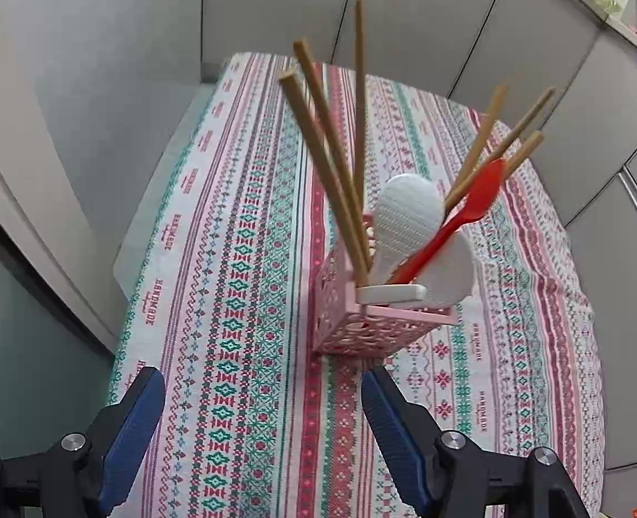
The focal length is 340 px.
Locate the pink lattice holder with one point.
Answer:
[379,320]

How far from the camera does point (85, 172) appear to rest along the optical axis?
1.385ft

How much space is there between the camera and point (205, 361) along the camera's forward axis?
24.7 cm

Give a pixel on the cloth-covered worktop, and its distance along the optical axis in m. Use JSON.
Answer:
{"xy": [231, 298], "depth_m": 0.279}

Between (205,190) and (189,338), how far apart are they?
15.8 centimetres

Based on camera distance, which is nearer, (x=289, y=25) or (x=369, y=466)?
(x=369, y=466)

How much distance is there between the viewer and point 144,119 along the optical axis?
0.611 metres

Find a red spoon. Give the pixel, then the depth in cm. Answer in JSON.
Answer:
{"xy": [454, 226], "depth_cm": 21.1}

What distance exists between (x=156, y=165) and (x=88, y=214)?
1.101 ft

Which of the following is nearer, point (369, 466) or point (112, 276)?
point (369, 466)

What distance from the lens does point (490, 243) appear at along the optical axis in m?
0.408

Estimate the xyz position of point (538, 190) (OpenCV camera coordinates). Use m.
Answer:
(0.406, -0.130, 0.525)

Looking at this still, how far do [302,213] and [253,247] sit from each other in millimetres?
68

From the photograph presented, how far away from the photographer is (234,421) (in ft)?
0.750

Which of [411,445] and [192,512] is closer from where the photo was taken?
[411,445]

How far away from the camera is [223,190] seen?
1.121 feet

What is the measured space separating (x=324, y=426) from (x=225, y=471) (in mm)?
84

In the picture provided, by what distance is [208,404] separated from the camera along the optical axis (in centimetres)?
22.9

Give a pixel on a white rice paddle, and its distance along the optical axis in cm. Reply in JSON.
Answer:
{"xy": [404, 220], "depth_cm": 21.8}

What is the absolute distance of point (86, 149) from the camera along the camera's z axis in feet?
1.345

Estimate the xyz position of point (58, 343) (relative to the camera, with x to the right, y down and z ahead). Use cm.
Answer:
(-24.3, 7.7, 24.7)
